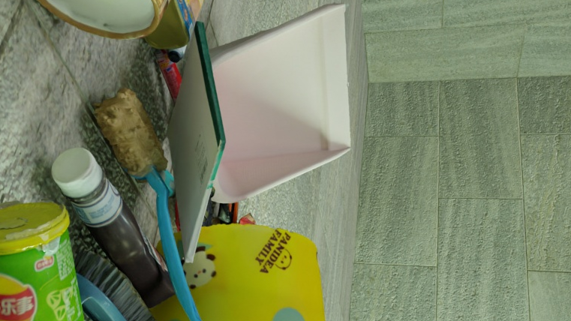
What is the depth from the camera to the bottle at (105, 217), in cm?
60.9
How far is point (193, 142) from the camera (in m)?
0.68
